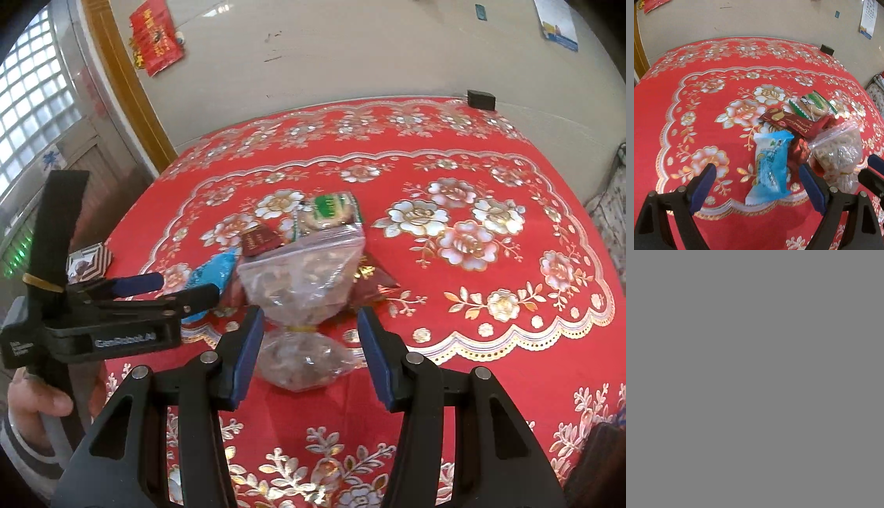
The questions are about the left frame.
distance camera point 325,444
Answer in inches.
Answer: 4.6 inches.
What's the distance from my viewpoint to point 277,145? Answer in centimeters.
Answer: 40.0 centimeters.
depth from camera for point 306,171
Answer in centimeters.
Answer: 31.6 centimeters.
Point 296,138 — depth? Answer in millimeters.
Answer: 404 millimeters.
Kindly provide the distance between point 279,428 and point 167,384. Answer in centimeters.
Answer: 10.0 centimeters.
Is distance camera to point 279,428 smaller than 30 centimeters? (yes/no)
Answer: Yes.
